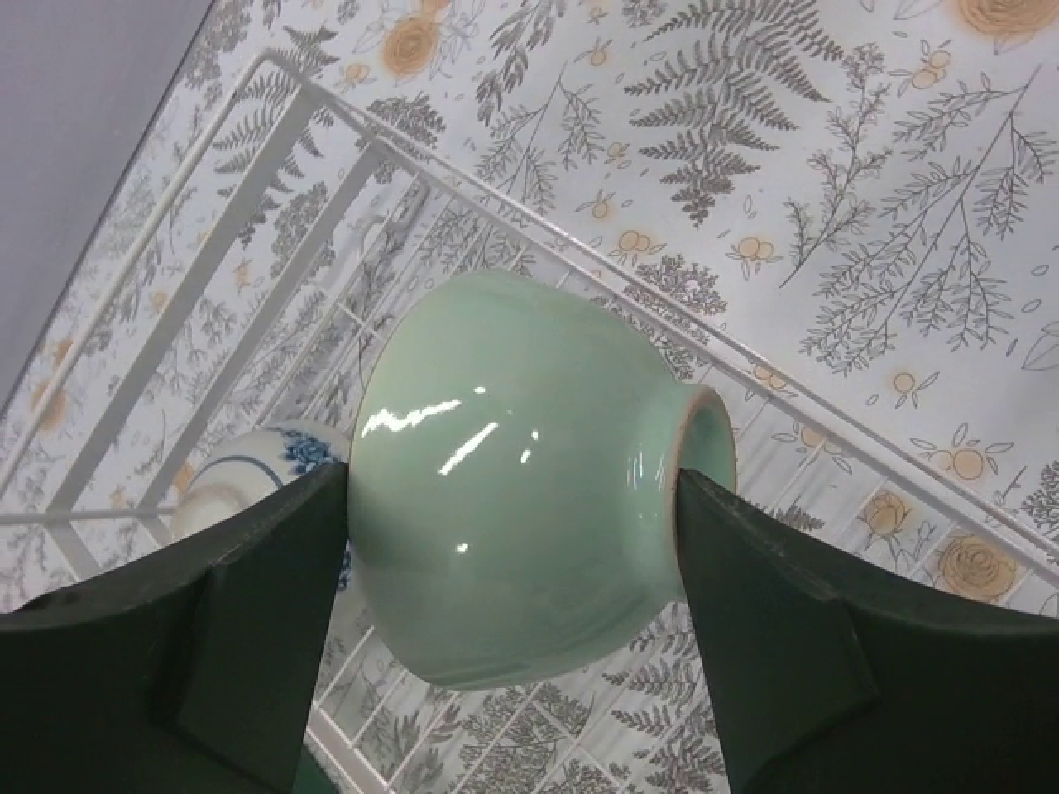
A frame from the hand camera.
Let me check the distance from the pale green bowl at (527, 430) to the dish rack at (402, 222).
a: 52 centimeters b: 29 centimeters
b
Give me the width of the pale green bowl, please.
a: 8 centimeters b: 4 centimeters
a
